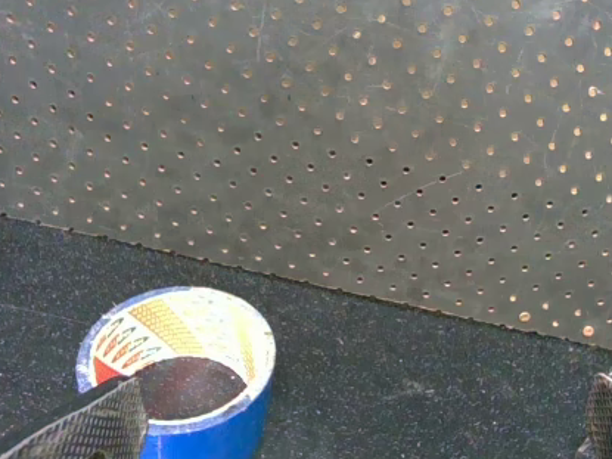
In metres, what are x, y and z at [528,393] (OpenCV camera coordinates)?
(0.155, 0.114, 0.315)

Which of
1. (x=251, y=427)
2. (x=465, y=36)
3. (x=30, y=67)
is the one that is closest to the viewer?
(x=251, y=427)

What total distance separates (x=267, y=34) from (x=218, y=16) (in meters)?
0.032

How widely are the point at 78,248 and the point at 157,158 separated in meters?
0.091

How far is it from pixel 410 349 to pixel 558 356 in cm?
12.1

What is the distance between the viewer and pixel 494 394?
12.24 inches

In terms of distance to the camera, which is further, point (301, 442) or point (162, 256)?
point (162, 256)

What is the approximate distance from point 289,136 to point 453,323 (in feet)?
0.620

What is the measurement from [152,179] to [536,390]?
317 millimetres

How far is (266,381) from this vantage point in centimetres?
23.6

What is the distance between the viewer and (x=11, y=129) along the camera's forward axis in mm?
380

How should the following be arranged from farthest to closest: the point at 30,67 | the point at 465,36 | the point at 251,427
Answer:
1. the point at 30,67
2. the point at 465,36
3. the point at 251,427

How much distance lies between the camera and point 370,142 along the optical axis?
0.328 metres

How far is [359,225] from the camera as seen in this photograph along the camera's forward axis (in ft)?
1.167

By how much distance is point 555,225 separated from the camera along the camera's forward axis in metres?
0.327

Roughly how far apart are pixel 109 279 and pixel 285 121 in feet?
0.543

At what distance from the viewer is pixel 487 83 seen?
0.298 metres

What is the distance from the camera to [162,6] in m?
0.320

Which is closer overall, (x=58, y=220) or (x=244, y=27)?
(x=244, y=27)

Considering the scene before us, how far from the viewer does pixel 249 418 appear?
23.3cm

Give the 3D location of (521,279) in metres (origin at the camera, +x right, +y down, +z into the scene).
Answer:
(0.164, 0.038, 0.349)

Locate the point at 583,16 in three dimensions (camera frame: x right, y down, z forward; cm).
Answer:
(16.8, -13.0, 27.3)

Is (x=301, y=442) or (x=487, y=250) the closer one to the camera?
(x=301, y=442)
